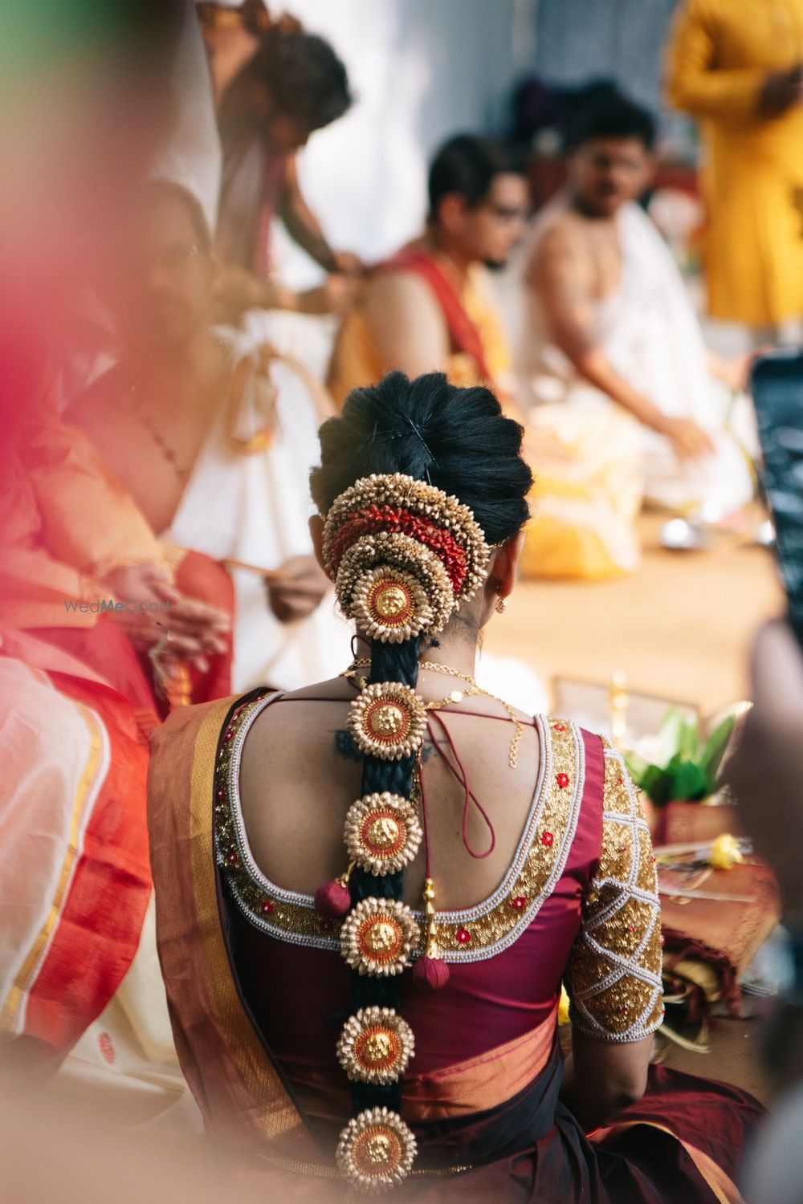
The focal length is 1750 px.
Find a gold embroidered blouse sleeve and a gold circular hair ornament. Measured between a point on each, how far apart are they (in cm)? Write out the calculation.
Gold embroidered blouse sleeve: at (617, 925), depth ≈ 142.0 cm
Gold circular hair ornament: at (405, 548), depth ≈ 134.6 cm
Gap across the image ≈ 35.0 cm
Depth gap = 142.0 − 134.6 = 7.4 cm
Distance = √(gap across the image² + depth gap²) = √(35.0² + 7.4²) = 35.8 cm
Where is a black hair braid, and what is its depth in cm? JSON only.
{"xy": [455, 469], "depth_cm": 138.8}
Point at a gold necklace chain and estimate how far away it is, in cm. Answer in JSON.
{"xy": [461, 696], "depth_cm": 140.4}
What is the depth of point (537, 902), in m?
1.381
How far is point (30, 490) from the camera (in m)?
1.801
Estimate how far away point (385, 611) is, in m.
1.353
